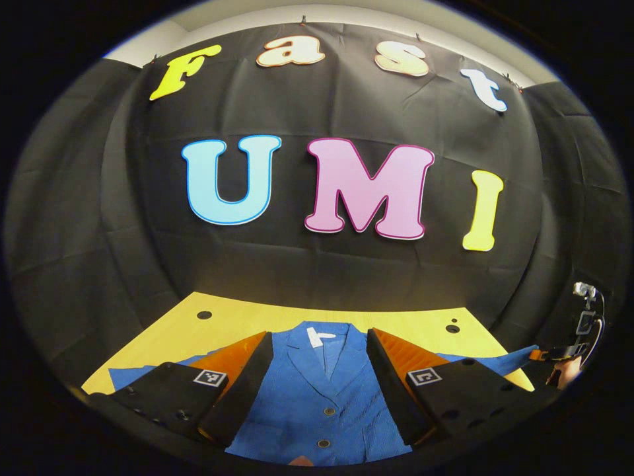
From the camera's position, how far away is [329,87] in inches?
18.66

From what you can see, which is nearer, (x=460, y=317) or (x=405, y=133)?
(x=405, y=133)

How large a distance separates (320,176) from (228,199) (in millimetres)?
294

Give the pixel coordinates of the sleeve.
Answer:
(502, 361)

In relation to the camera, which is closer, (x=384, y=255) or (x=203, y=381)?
(x=203, y=381)

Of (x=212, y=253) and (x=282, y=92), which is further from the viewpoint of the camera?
(x=212, y=253)

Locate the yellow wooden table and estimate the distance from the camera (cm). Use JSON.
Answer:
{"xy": [226, 324], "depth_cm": 60.0}

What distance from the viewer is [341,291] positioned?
27.41 inches

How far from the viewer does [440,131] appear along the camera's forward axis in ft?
1.584

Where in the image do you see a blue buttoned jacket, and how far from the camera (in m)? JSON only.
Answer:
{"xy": [318, 396], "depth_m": 0.343}

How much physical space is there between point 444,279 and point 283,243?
0.585 metres

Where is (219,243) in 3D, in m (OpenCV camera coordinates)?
(-0.333, 0.020, 0.668)

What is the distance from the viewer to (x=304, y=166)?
56.6cm

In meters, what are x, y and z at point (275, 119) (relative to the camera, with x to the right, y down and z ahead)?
(-0.123, -0.398, 0.524)

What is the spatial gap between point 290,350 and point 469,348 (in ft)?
1.899

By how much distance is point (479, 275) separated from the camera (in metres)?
0.639

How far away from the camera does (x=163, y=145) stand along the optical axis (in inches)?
21.25

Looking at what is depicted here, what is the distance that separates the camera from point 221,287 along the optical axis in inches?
29.14

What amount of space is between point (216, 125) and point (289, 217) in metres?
0.422

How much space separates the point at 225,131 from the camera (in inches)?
20.92
